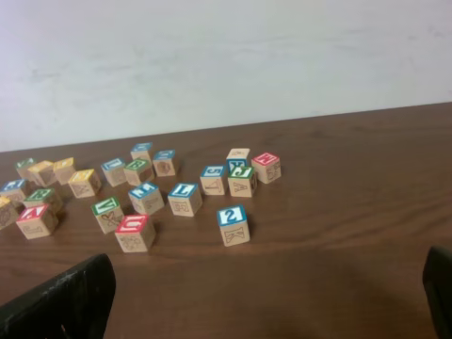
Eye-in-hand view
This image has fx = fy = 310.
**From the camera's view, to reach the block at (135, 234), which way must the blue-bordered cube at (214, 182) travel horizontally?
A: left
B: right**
A: left

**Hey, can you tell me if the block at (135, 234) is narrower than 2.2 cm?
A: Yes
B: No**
B: No

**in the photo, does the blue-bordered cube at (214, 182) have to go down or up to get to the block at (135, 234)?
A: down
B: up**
A: down

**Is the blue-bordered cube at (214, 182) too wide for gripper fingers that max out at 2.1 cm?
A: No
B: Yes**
B: Yes

